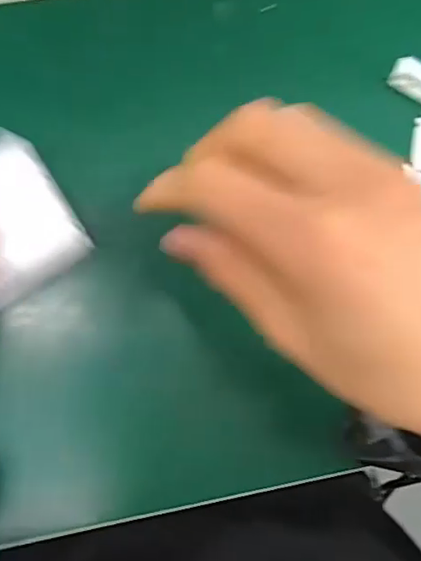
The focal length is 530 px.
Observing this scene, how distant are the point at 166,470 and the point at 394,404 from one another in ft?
0.730

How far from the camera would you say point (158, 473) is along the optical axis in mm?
367

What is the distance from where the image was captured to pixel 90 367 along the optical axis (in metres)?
0.358

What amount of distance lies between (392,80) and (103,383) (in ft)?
0.875

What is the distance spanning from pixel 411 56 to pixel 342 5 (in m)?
0.052

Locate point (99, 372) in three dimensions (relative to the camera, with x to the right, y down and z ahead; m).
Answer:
(-0.078, 0.063, 0.361)

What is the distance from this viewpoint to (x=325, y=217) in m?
0.167

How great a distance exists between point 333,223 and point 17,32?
0.243 metres

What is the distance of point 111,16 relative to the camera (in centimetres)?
30.1

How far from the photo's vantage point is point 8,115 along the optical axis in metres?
0.318

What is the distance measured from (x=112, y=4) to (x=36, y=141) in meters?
0.097

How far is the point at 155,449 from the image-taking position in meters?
0.372

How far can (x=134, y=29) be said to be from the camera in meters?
0.304

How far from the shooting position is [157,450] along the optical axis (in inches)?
14.64

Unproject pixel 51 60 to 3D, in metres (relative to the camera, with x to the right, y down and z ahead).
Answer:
(-0.099, -0.137, 0.312)

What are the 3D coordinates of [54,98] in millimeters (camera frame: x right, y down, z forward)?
(-100, -116, 322)

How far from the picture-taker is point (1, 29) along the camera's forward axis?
0.973 ft
